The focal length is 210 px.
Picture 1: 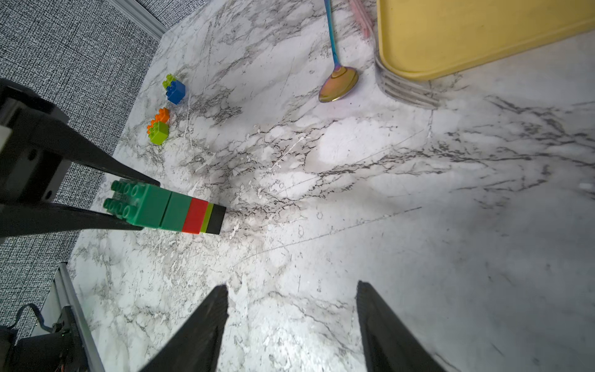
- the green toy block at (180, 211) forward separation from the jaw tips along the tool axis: 4 inches
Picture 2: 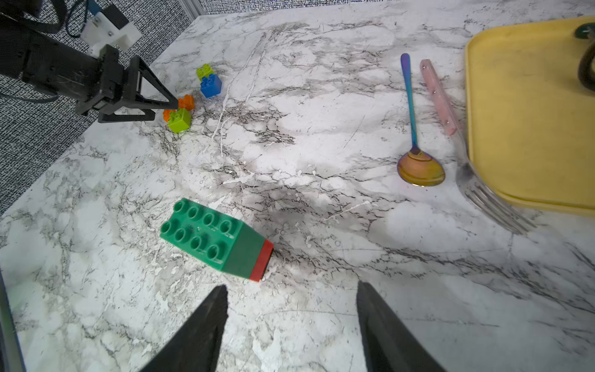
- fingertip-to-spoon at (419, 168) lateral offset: right: 5 inches
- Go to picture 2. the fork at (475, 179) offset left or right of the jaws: right: 6 inches
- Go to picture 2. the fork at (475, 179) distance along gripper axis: 4 inches
